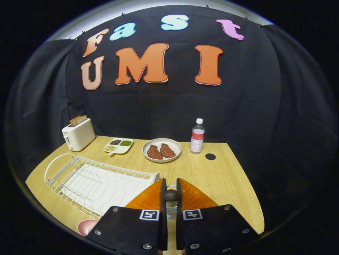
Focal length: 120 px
**Compare the wooden table at (223,184) with the white toaster at (78,134): which one is closer to the camera?**
The wooden table sits closer.

**Which of the two, the spoon at (171,194) or the surface at (189,75), is further from the camera?**
The surface at (189,75), it's more distant.

**Please give distance of the pale perforated basket at (103,185) from the white toaster at (78,134). I need it in metres. Round it.**
Around 0.38 m, point to point.

**What's the distance from my viewpoint to the small black disc at (210,156) in metres? Round it.**
That's 0.52 m.

**the camera and the pale perforated basket at (103,185) more than 0.51 m apart? Yes or no?**
no

